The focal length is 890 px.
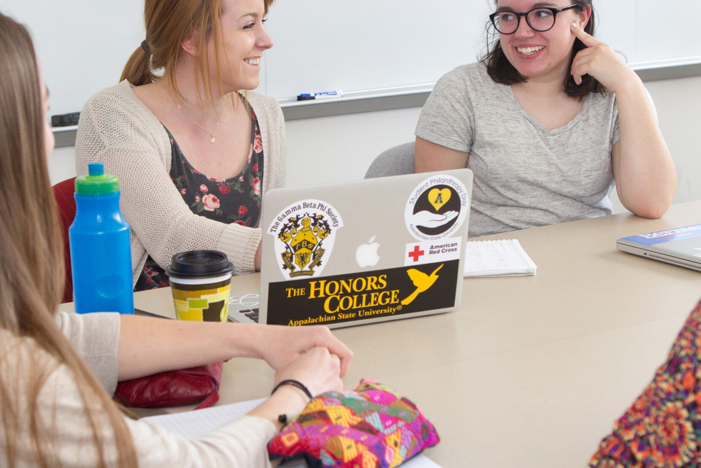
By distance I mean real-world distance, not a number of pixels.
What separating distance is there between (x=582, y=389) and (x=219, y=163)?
1.05 meters

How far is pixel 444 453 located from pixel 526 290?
60cm

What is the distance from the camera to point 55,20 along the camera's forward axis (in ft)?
8.13

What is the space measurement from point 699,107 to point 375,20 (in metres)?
1.66

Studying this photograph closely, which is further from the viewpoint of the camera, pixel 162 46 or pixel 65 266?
pixel 162 46

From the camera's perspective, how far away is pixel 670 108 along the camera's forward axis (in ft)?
12.5

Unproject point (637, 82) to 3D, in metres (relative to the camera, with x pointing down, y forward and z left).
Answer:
(-0.33, 1.98, -0.62)

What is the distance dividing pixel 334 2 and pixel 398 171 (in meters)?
1.01

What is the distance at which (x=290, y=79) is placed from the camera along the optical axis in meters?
2.93

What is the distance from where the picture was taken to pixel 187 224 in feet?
5.47

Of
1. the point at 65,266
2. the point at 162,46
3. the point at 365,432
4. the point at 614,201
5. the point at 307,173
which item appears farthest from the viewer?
the point at 614,201

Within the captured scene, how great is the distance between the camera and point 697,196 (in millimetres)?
4075

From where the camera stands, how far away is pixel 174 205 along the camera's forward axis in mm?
1693

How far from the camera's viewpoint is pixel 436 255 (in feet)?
4.49

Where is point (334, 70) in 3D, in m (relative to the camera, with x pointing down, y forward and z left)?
(-0.55, 3.01, 0.06)

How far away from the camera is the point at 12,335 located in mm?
748

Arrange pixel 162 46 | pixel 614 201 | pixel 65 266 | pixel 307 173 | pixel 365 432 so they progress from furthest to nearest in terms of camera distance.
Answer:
pixel 614 201 → pixel 307 173 → pixel 162 46 → pixel 65 266 → pixel 365 432

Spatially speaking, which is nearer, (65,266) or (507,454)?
(507,454)

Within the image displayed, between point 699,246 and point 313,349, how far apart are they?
0.87 meters

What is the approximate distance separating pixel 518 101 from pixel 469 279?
681mm

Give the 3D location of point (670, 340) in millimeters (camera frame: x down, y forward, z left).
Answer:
(150, 1283, -451)

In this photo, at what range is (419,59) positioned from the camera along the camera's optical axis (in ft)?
10.4

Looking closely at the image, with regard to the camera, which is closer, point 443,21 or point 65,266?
point 65,266
